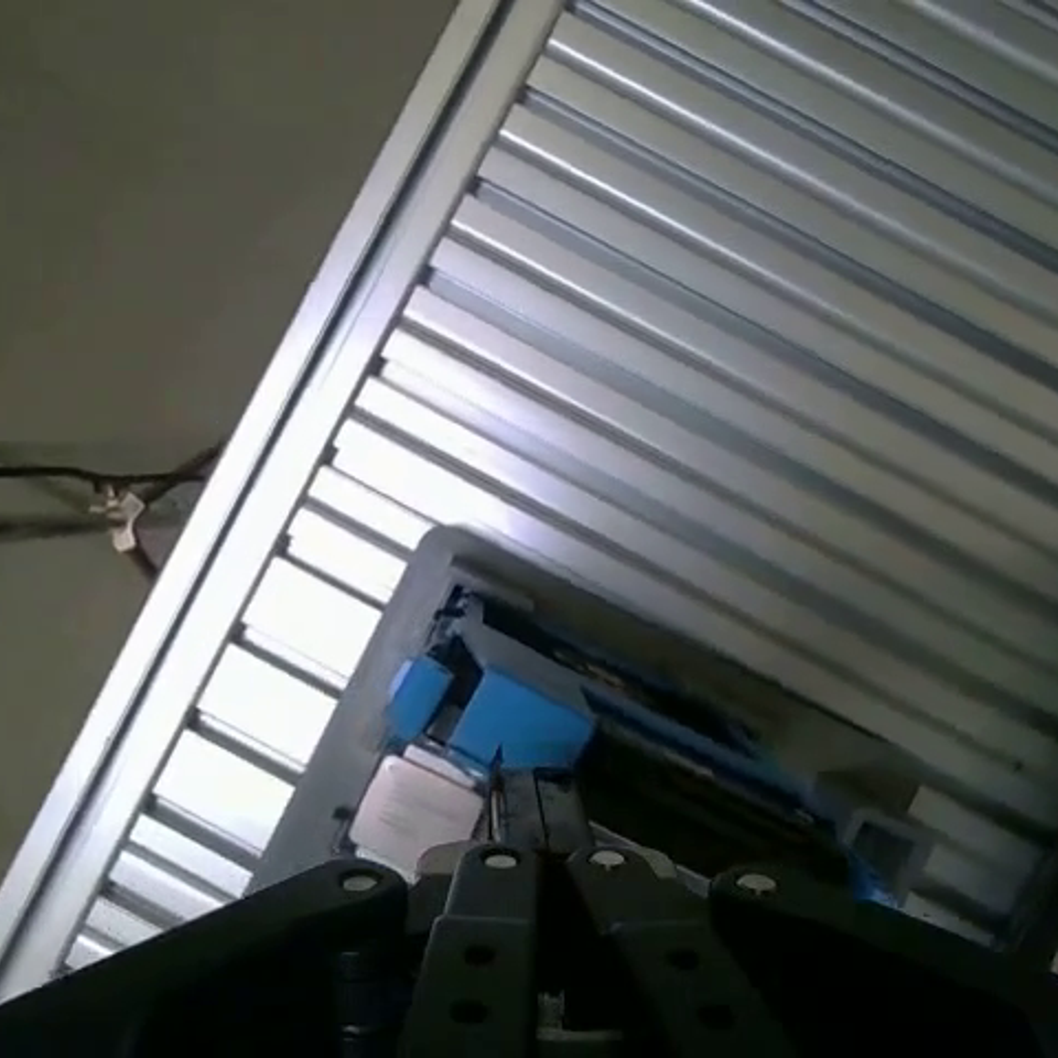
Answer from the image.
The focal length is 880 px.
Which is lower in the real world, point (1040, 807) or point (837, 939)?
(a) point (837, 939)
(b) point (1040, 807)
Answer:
b
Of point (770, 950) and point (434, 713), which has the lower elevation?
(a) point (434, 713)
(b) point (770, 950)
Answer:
a
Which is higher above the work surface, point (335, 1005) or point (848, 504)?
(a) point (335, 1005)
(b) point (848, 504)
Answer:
a
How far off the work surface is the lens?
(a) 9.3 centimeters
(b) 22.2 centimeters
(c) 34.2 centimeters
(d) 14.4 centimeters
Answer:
c
